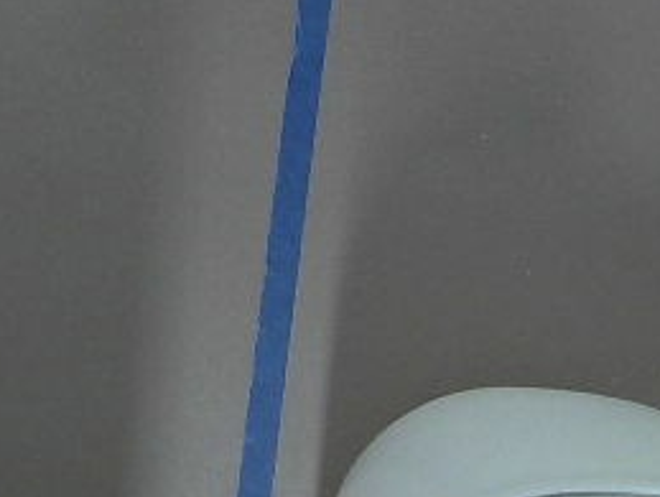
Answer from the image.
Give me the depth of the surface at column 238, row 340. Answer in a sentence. It's about 35.8 centimeters away.
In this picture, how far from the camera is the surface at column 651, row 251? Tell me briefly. Looks like 36.0 centimeters.
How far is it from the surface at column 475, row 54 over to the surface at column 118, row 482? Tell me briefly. About 16.8 centimeters apart.
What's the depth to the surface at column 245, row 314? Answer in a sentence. The surface at column 245, row 314 sits about 35.8 centimeters away.
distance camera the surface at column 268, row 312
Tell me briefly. Close to 35.8 centimeters.
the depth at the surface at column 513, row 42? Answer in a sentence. It's 35.2 centimeters away.
